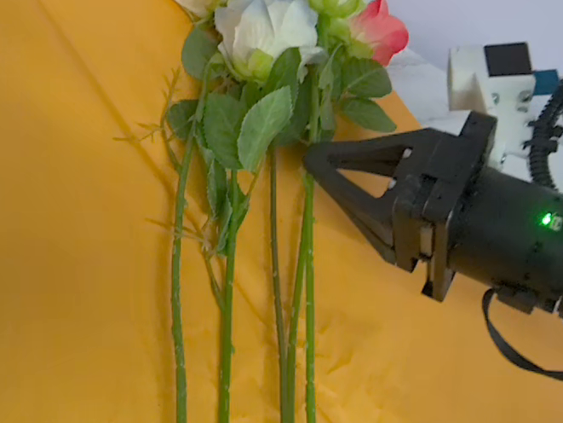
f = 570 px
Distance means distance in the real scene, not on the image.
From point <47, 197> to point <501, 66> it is 27 centimetres.
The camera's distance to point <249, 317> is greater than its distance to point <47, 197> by 5 centimetres.
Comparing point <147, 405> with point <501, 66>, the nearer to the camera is point <147, 405>.
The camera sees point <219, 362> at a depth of 32 centimetres.
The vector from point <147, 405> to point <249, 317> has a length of 8 centimetres.
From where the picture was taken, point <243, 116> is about 37 centimetres away.
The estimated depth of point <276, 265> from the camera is 37 centimetres.
